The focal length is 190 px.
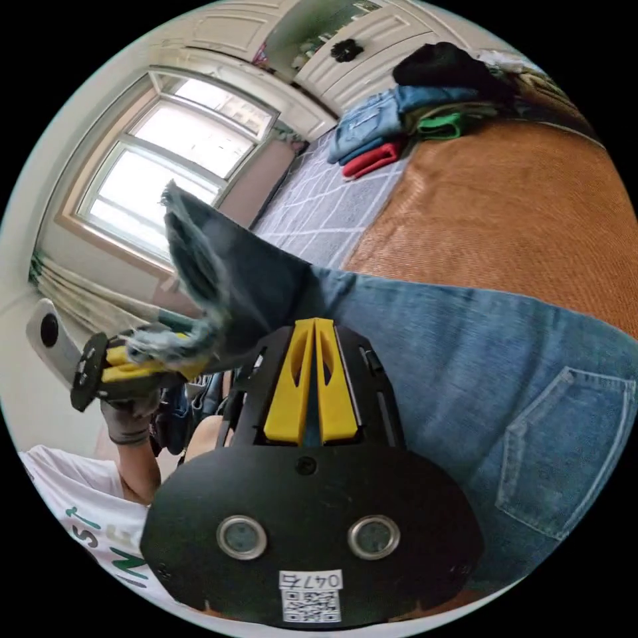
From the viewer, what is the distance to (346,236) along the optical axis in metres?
0.352

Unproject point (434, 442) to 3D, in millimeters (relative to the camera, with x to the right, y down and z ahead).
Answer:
(95, 100, 123)

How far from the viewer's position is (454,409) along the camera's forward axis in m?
0.124

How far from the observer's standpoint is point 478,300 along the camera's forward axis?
13.8cm

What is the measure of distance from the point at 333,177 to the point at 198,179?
1538 millimetres

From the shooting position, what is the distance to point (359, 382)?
0.254 ft

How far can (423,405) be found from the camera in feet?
0.471

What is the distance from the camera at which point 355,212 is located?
1.200ft

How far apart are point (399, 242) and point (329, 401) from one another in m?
0.255

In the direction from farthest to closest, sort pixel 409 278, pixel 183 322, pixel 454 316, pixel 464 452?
pixel 183 322 > pixel 409 278 > pixel 454 316 > pixel 464 452

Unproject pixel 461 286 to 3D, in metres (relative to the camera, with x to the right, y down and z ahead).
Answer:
(0.143, -0.040, 0.159)

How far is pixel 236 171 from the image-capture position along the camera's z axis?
3.930 ft

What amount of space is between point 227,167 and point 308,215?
5.010 feet

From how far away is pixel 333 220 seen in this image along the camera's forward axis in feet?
1.389

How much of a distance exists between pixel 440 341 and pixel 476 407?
0.220ft

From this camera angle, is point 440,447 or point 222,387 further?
point 222,387

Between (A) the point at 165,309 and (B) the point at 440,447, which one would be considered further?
(A) the point at 165,309

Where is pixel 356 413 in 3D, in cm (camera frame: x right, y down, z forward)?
(1.3, 3.4, 6.6)

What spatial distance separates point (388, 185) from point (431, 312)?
318 mm

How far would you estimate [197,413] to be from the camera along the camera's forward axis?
1.285 feet

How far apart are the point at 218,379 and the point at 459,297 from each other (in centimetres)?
53.2

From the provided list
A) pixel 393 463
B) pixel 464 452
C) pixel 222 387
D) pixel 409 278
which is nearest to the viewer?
pixel 393 463

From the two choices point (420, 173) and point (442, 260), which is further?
point (420, 173)
